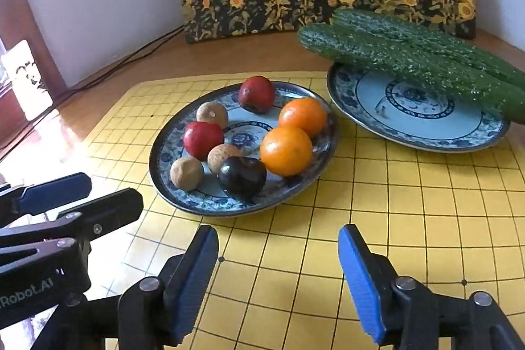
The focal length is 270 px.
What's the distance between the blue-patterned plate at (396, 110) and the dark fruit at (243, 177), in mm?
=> Best guess: 141mm.
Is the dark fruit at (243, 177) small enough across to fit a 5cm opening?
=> yes
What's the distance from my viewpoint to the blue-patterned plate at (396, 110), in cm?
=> The blue-patterned plate at (396, 110) sits about 21.3cm away.
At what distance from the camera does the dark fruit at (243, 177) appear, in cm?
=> Depth: 15.7cm.
